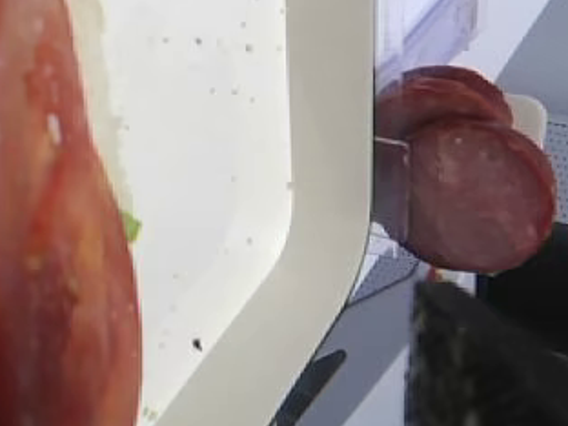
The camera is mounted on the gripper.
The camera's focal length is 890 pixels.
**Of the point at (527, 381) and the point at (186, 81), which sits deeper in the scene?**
the point at (186, 81)

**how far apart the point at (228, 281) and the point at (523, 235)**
9.5 cm

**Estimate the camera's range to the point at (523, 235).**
29.0 cm

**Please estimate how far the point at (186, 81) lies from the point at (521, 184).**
11.9 cm

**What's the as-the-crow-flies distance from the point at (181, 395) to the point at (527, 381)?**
17.0 cm

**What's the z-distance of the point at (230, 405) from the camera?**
25.3 cm

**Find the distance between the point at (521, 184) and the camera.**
28.2 cm

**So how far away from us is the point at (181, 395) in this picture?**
25.1 cm

